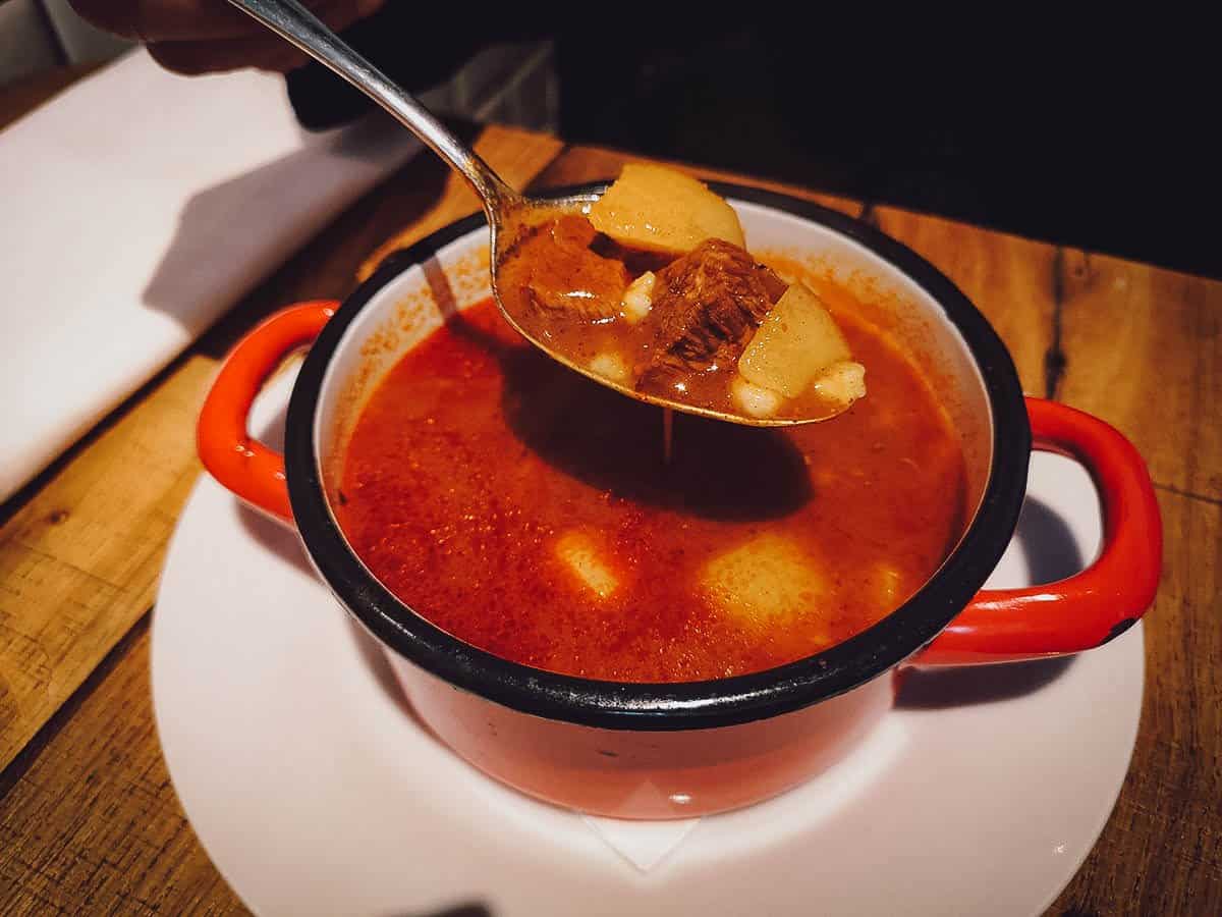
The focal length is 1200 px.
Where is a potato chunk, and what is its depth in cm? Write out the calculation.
Location: (662, 212)
Edge pixels: (594, 202), (740, 225)
Size in pixels = sqrt((740 - 594)**2 + (225 - 202)**2) = 148 px
True size ~ 3.1 cm
Distance from the camera = focal length * true size / size in pixels = 1200 * 3.1 / 148 = 25.1 cm
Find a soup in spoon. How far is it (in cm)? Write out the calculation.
Location: (676, 305)
Edge pixels: (518, 231), (863, 392)
Size in pixels = sqrt((863 - 518)**2 + (392 - 231)**2) = 381 px
True size ~ 7.7 cm
Distance from the camera = focal length * true size / size in pixels = 1200 * 7.7 / 381 = 24.3 cm
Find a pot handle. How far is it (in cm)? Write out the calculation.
Location: (1082, 591)
Edge pixels: (1012, 659), (1134, 448)
Size in pixels = sqrt((1134 - 1012)**2 + (659 - 448)**2) = 244 px
True size ~ 4.2 cm
Distance from the camera = focal length * true size / size in pixels = 1200 * 4.2 / 244 = 20.7 cm
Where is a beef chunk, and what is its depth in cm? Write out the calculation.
Location: (707, 310)
Edge pixels: (640, 387), (752, 257)
Size in pixels = sqrt((752 - 640)**2 + (387 - 257)**2) = 172 px
True size ~ 3.4 cm
Distance from the camera = focal length * true size / size in pixels = 1200 * 3.4 / 172 = 23.7 cm
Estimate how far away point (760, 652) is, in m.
0.23
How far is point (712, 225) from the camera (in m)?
0.26
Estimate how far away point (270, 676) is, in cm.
24.0
